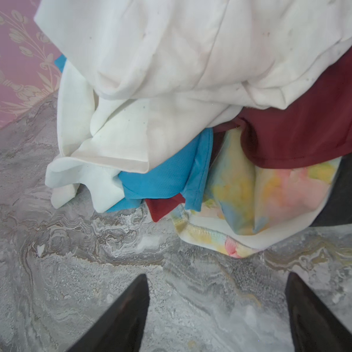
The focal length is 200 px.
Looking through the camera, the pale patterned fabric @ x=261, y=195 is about 131mm away.
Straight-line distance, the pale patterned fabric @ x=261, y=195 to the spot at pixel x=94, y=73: 122mm.
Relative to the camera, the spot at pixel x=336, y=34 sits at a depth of 96mm.
